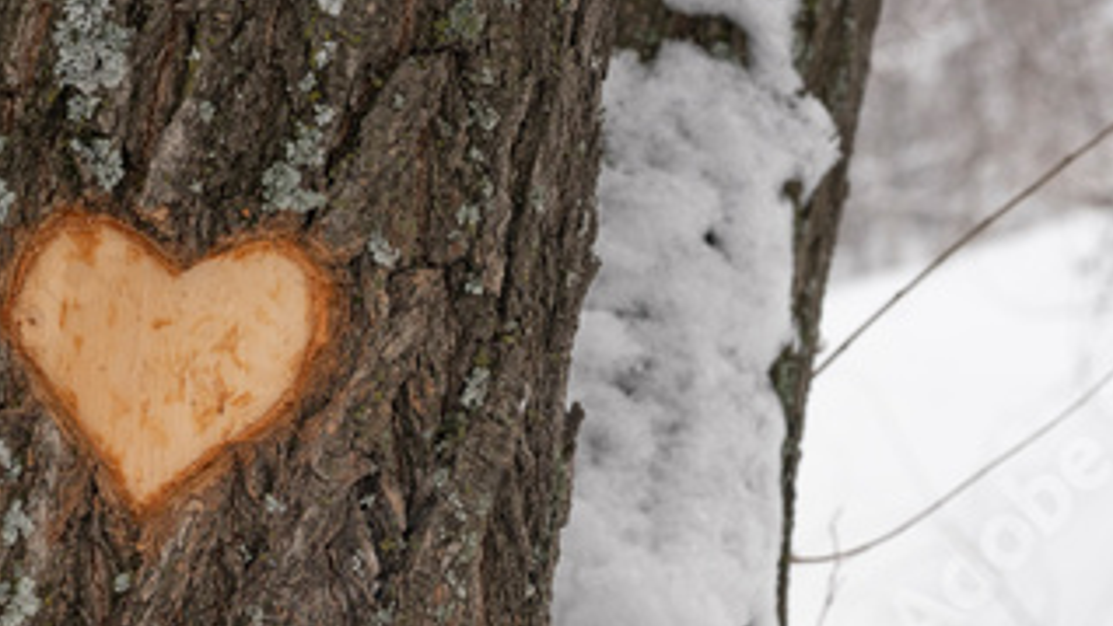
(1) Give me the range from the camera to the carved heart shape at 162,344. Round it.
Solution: About 54 cm
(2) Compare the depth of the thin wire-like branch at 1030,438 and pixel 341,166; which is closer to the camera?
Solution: Pixel 341,166
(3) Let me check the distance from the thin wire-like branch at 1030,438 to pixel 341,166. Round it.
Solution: About 35 cm
